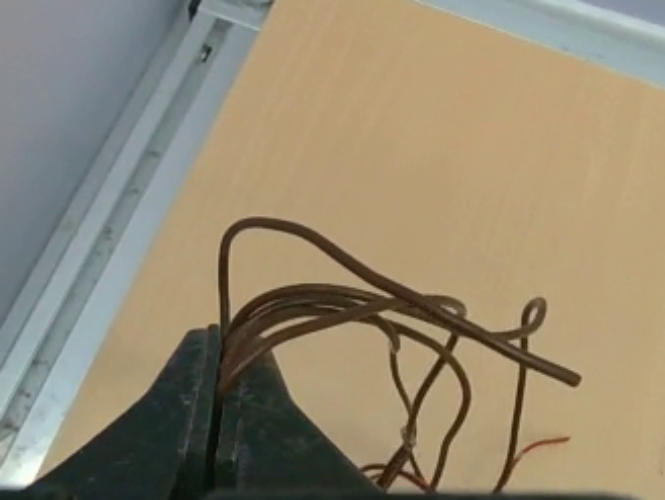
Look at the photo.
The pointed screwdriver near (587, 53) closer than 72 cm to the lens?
I can't spot any pointed screwdriver.
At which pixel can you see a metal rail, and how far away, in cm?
(116, 241), 33.4 cm
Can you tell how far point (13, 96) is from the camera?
Somewhere near 28.2 cm.
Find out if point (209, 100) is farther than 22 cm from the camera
Yes
